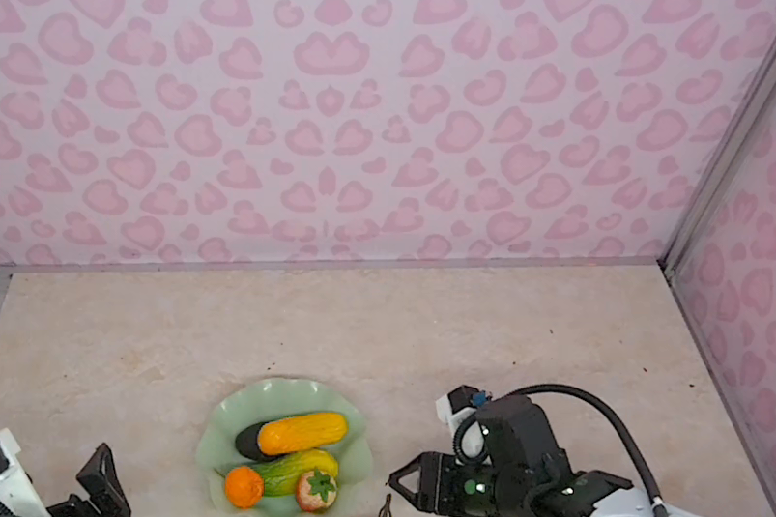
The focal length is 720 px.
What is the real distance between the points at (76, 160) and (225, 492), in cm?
55.9
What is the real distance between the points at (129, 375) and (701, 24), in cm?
92.5
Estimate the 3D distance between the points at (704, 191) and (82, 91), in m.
0.96
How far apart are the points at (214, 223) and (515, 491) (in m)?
0.69
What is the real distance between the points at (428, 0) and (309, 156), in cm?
27.8
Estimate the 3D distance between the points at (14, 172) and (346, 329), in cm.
57.3
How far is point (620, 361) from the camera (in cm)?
111.0
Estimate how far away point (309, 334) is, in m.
1.15
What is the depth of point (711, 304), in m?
1.18
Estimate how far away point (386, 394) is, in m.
1.07
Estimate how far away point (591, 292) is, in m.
1.21
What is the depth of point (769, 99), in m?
1.00
